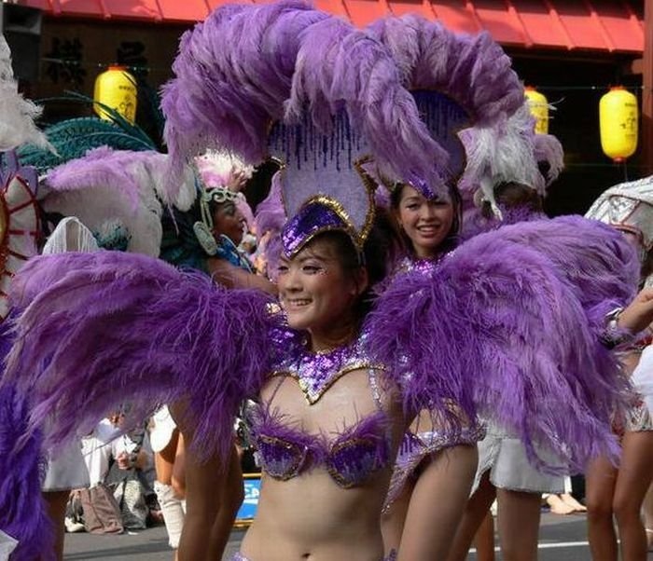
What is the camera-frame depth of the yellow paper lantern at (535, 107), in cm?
1312.5
